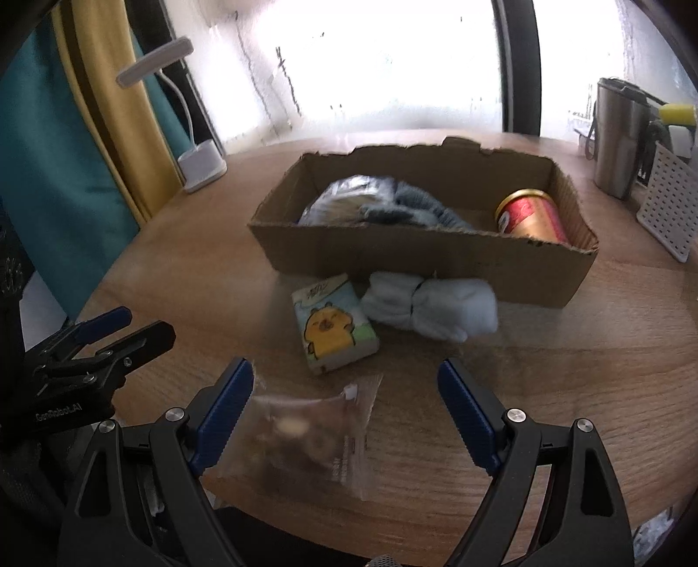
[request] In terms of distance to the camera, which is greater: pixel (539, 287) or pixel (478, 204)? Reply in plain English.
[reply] Of pixel (539, 287) and pixel (478, 204), the camera is farther from pixel (478, 204).
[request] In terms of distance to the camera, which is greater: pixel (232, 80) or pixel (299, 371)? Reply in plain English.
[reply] Of pixel (232, 80) and pixel (299, 371), the camera is farther from pixel (232, 80).
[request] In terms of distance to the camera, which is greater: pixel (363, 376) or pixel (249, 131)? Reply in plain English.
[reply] Of pixel (363, 376) and pixel (249, 131), the camera is farther from pixel (249, 131).
